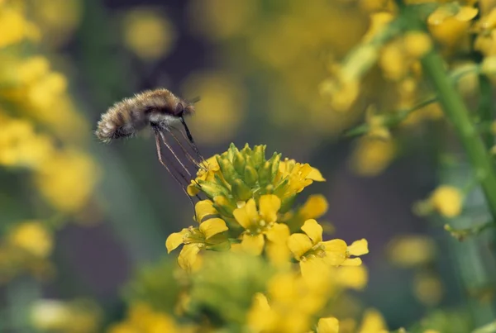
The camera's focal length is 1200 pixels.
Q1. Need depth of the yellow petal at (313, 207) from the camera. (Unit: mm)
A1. 114 millimeters.

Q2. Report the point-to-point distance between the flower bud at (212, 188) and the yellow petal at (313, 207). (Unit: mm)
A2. 10 millimeters.

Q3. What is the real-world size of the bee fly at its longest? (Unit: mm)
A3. 12 millimeters.

